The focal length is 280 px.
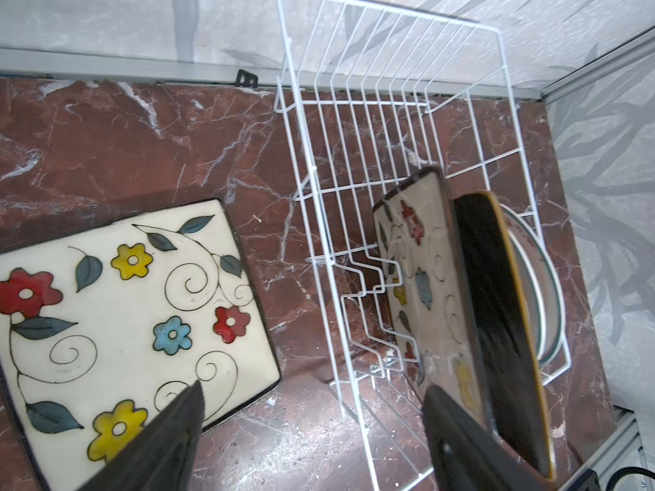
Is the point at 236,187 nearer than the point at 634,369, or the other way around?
the point at 236,187

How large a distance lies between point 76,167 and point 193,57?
0.594ft

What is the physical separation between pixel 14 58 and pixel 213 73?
18.7 centimetres

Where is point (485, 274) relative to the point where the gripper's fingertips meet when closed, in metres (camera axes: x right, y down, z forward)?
(0.131, -0.029, 0.134)

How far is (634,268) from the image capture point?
0.645m

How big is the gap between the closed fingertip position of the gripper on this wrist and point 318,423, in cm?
29.5

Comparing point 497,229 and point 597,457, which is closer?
point 497,229

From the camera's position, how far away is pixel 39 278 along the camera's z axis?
0.231 metres

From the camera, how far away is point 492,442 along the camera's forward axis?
0.070 meters

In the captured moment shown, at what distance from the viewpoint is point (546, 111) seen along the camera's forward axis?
66.8 centimetres

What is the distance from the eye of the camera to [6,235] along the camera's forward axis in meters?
0.233

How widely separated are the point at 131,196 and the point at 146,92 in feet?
0.366

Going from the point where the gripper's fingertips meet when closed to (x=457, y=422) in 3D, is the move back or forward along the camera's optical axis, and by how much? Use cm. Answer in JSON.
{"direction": "back", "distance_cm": 1.9}

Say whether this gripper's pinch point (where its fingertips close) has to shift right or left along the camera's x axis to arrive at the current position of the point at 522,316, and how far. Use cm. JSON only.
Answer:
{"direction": "right", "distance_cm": 13.8}

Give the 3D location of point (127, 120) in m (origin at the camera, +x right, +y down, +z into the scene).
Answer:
(-0.216, -0.125, 0.284)

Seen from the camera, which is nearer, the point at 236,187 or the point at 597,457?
the point at 236,187

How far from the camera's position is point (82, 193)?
0.260m

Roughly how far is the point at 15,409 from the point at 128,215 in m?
0.174

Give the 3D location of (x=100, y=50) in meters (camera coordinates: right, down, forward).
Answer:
(-0.250, -0.200, 0.288)

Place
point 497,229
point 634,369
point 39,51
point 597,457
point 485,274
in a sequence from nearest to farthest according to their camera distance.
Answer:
point 497,229 < point 485,274 < point 39,51 < point 597,457 < point 634,369

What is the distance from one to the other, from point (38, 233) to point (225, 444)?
0.271 m

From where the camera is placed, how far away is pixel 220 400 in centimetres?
28.0

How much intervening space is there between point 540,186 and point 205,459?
29.74 inches

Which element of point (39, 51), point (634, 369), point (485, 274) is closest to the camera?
point (485, 274)

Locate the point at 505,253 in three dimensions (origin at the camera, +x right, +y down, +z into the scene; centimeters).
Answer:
(12.2, 0.5, 19.8)

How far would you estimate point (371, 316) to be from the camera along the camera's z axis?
1.295ft

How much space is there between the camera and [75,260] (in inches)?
9.59
